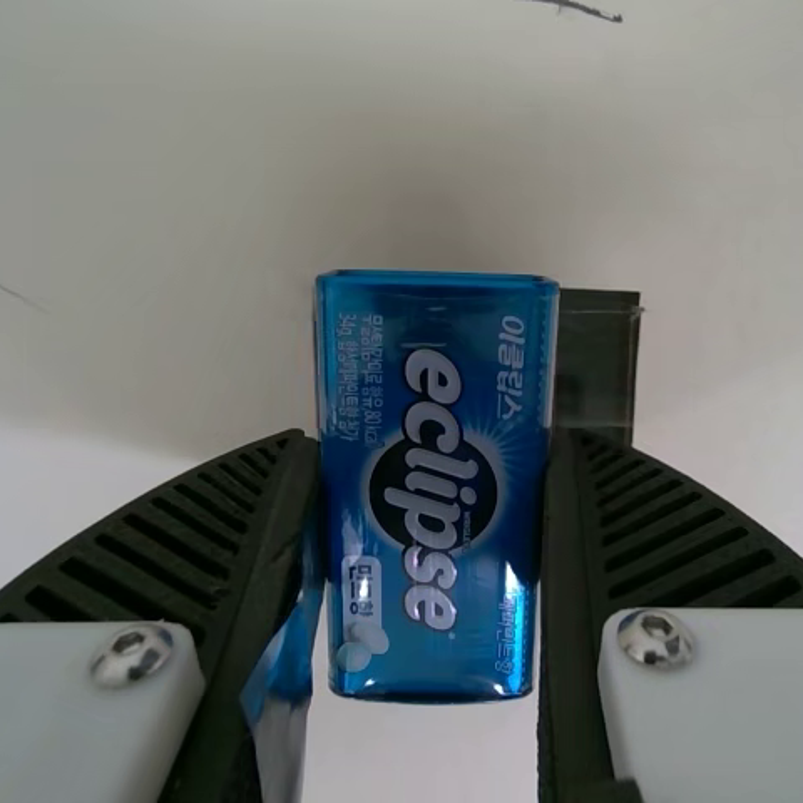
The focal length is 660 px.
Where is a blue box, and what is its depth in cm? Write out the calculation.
Position in the image: (435, 360)
Endpoints: (423, 699), (438, 273)
Size in the image = √((438 - 423)² + (699 - 273)²) = 426 px
Physical size ≈ 7.4 cm
Depth = focal length · physical size / size in the image = 660 · 7.4 / 426 = 11.5 cm
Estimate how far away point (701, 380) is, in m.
0.142
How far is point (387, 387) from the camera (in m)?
0.106
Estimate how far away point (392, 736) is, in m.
0.154
